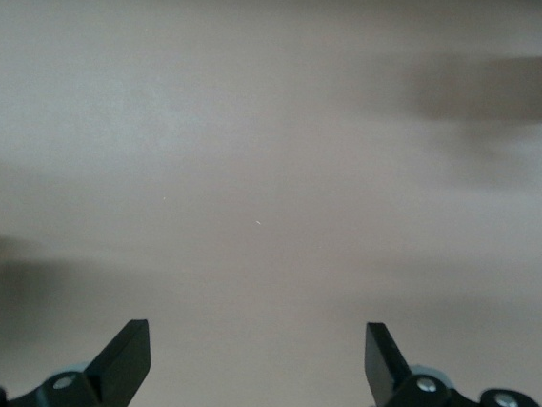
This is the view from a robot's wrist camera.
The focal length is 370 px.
Question: What depth would a depth sensor at the camera report for the spot at (x=300, y=132)? (Unit: centimeters) Answer in JSON.
Answer: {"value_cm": 55.6}

Question: What's the z-distance of the spot at (x=154, y=76) from the camera? (Unit: centimeters) Answer in JSON.
Answer: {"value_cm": 56.1}

Question: which is deeper the spot at (x=90, y=388) or the spot at (x=341, y=340)
Answer in JSON.
Answer: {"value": "spot at (x=341, y=340)"}

